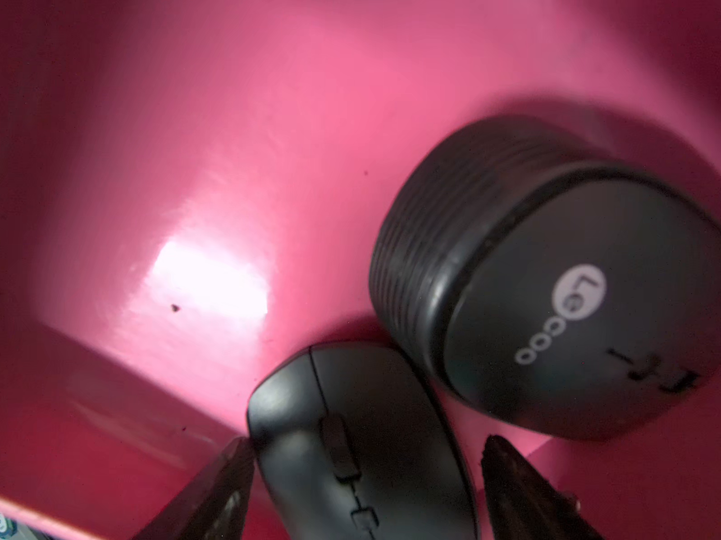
The ribbed-sided black mouse at x=568, y=304 is at a depth of 5.8 cm.
Pixel x=436, y=87 is at a depth of 7.0 cm.
Pixel x=519, y=478 is at a depth of 7.2 cm.
Pixel x=300, y=301 is at a depth of 9.0 cm.
Pixel x=653, y=255 is at a depth of 5.6 cm.
Pixel x=169, y=484 is at a depth of 10.1 cm.
The picture puts pixel x=173, y=133 at a depth of 7.4 cm.
